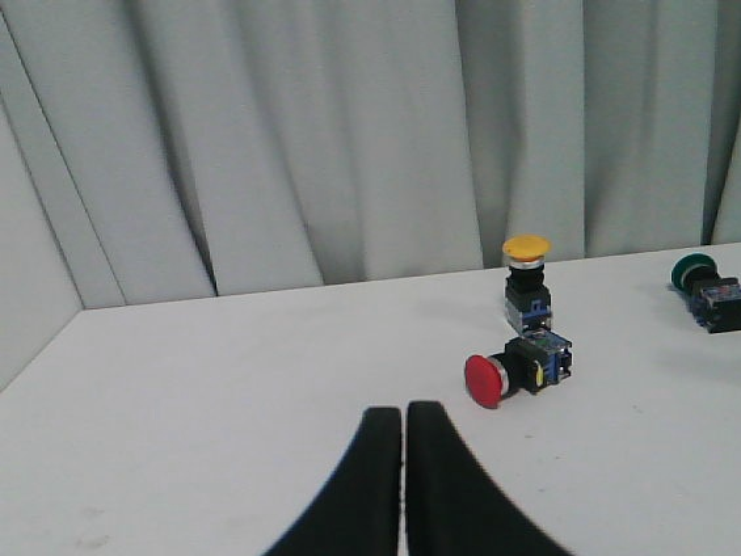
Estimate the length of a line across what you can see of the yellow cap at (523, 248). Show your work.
True size ~ 3.8 cm
Edge pixels: (502, 248), (550, 248)
Size in pixels = 550 - 502 = 48 px
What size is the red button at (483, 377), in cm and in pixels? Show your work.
True size ~ 3.6 cm
Edge pixels: (483, 357), (483, 405)
Size in pixels = 405 - 357 = 48 px
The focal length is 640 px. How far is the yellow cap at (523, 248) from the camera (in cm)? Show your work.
Distance from the camera = focal length * true size / size in pixels = 640 * 3.8 / 48 = 50.7 cm
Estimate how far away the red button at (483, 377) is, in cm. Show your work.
Distance from the camera = focal length * true size / size in pixels = 640 * 3.6 / 48 = 48.0 cm
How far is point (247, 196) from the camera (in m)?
0.624
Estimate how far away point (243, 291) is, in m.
0.681
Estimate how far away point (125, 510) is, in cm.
41.0
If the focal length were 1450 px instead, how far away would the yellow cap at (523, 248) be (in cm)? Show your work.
Distance from the camera = focal length * true size / size in pixels = 1450 * 3.8 / 48 = 114.8 cm
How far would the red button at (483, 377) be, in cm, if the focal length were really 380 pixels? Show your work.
Distance from the camera = focal length * true size / size in pixels = 380 * 3.6 / 48 = 28.5 cm
